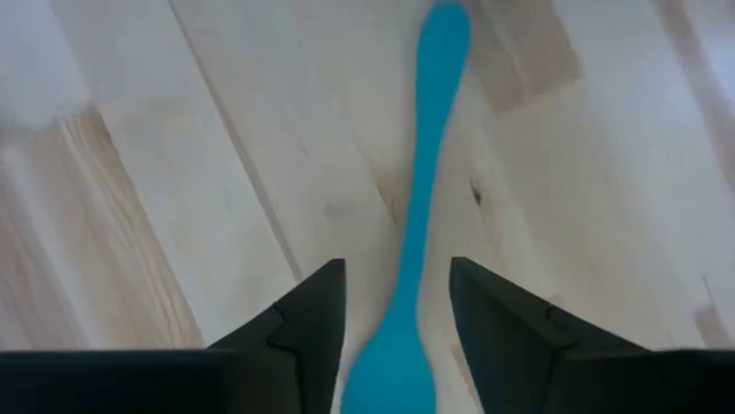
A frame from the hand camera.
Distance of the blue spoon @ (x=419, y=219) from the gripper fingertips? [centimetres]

approximately 4.0 cm

